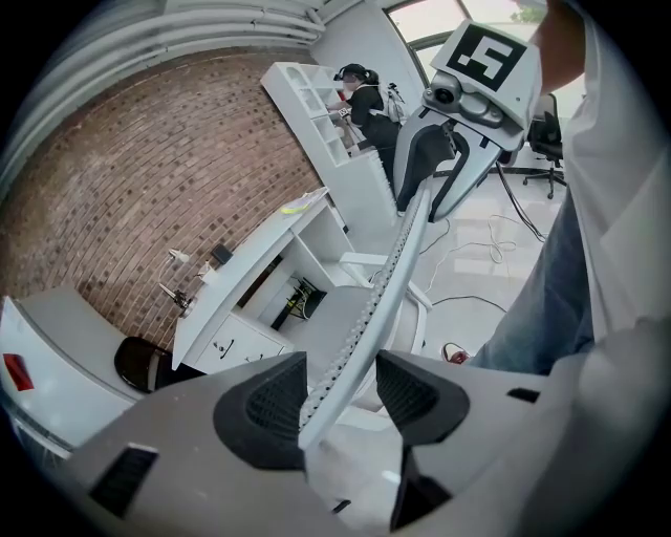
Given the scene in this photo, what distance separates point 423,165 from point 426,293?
0.958 meters

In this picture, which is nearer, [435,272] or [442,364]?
[442,364]

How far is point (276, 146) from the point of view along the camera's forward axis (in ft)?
3.870

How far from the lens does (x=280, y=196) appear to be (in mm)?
1305

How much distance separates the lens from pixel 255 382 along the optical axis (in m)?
0.059

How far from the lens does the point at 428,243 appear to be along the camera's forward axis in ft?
3.932

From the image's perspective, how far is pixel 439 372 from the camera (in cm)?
6.3

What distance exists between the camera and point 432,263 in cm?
106.0

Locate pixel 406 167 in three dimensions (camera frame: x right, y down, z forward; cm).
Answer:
(6.9, -10.6, 13.9)

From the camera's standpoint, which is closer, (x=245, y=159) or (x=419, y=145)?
(x=419, y=145)

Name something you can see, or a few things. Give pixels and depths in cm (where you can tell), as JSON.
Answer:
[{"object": "white desk", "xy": [258, 256], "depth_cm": 68.6}, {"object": "brick wall", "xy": [135, 178]}]

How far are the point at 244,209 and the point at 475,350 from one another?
174.8cm

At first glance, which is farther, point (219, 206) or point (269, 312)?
point (269, 312)

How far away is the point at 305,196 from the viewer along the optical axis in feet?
3.075

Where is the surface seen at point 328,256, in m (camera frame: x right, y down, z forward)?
(-0.097, -0.128, 1.483)

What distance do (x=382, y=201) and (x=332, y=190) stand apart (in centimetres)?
54.6

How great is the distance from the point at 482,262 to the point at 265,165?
1840 millimetres

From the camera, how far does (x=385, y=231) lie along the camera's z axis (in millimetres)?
1624
